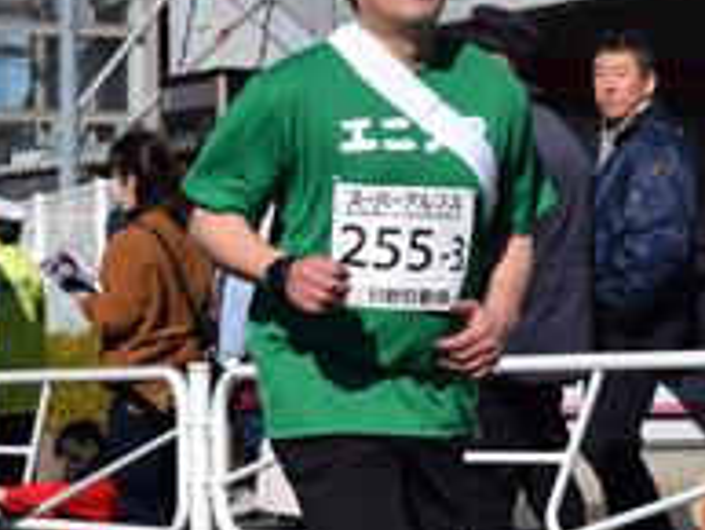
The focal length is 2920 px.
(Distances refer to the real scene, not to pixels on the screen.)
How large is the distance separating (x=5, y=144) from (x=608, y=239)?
32549mm

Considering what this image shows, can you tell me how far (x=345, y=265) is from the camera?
5818 millimetres

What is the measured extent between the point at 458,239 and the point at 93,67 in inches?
1382

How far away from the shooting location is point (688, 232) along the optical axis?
921 cm

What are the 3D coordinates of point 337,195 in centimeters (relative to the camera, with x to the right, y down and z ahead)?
(-3, -14, 588)

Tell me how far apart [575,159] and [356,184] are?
122 inches

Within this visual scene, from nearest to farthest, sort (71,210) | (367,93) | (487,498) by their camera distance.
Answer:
1. (367,93)
2. (487,498)
3. (71,210)

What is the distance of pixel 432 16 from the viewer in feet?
19.6

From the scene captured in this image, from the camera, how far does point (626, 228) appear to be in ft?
30.2

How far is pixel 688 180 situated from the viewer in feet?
29.8

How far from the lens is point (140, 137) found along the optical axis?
1043 centimetres

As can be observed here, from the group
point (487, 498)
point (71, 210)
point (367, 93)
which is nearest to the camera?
point (367, 93)

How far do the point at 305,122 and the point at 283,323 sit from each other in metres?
0.41

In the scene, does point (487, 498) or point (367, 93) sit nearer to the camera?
point (367, 93)

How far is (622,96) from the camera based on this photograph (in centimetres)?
911

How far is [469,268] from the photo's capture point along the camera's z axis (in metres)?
5.97

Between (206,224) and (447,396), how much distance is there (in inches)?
23.8

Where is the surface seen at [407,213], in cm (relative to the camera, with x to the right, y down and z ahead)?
(11, -10, 588)

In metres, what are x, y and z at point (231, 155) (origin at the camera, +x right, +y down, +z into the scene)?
(-0.25, -0.22, 5.97)

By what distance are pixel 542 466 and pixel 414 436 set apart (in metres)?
2.96

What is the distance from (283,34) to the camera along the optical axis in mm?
28900
